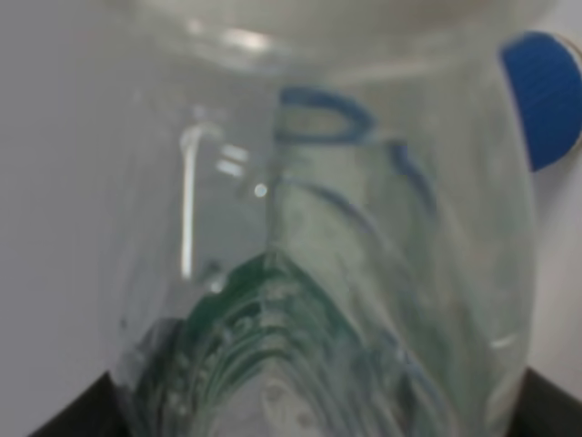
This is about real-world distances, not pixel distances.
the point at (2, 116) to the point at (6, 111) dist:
4mm
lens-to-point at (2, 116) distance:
307mm
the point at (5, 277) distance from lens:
311mm
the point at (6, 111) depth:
307mm
